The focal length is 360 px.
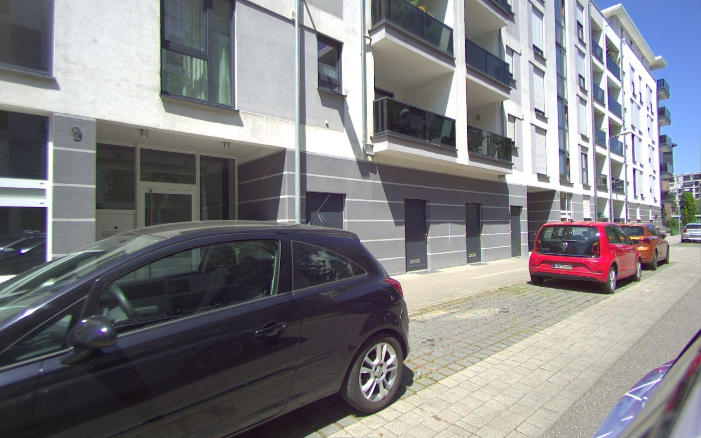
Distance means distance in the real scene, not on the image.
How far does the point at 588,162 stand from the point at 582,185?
2.39 m

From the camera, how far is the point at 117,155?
32.4 feet

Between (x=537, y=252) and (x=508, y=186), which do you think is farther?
(x=508, y=186)

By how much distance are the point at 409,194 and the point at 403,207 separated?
476mm

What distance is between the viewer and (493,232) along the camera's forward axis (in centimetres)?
1381

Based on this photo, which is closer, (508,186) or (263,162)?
(263,162)

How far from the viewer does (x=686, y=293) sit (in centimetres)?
734

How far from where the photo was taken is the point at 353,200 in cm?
916

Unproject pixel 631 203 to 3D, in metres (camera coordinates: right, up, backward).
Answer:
(21.83, 0.85, -27.73)

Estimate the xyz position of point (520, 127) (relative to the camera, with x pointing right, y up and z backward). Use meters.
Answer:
(7.58, 3.65, -15.74)

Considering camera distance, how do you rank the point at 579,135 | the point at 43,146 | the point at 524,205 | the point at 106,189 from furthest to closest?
the point at 579,135
the point at 524,205
the point at 106,189
the point at 43,146

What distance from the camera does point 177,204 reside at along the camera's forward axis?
39.5 feet

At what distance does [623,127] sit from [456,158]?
2491cm

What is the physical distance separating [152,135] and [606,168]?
2786 centimetres

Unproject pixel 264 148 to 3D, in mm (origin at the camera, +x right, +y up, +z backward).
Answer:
(-1986, 1561, -8811)

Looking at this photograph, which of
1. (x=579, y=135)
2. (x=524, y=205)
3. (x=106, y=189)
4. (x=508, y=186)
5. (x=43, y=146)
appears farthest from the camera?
(x=579, y=135)

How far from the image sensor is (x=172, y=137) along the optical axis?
25.8ft

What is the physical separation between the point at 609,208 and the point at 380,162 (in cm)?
2263

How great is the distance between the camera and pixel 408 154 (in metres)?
10.4

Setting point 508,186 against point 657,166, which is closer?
point 508,186

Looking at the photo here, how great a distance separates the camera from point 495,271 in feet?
35.1

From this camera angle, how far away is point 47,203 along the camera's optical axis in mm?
5378

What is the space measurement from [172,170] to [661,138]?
46.2 metres
